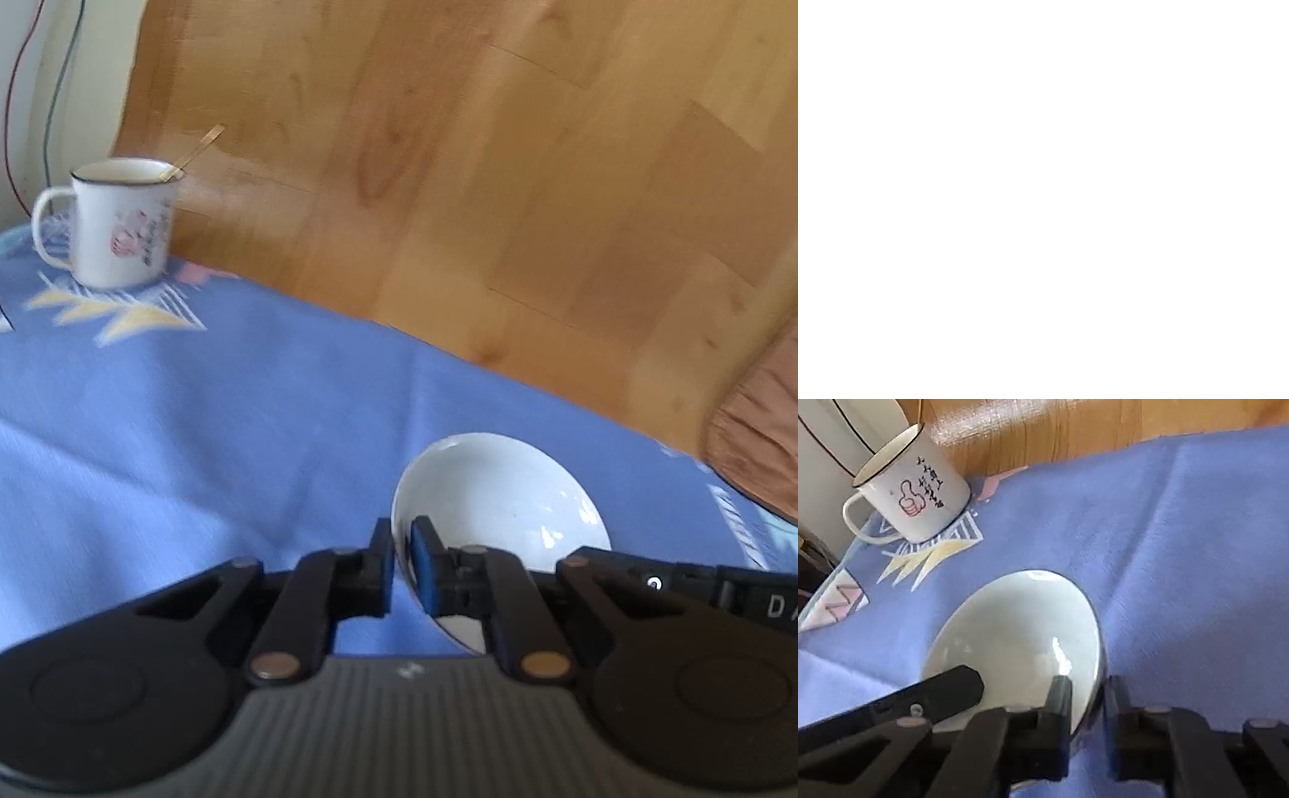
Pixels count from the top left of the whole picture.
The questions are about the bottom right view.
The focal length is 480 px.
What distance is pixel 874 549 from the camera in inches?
20.34

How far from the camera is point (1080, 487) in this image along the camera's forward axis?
1.245ft

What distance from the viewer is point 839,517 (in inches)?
26.51

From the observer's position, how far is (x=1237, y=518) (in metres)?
0.259

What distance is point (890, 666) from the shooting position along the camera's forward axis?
1.175ft

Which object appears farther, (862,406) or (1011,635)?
(862,406)

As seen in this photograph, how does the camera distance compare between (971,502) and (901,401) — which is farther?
(901,401)

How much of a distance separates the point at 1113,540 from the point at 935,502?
8.51 inches

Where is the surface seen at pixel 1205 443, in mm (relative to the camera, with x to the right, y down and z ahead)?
(115, -110, 324)

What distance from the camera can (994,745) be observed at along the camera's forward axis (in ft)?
0.275

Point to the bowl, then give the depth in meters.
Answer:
(1020,639), 0.184 meters

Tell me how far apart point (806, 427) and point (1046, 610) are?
2.014 feet

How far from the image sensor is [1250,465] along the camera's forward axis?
0.283m

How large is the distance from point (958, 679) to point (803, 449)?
0.592 meters

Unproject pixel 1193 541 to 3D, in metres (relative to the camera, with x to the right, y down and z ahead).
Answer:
(0.086, -0.032, 0.269)

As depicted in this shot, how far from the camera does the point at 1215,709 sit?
19.4 cm

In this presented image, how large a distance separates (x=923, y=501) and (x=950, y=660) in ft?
0.961

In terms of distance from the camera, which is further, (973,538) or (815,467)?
(815,467)
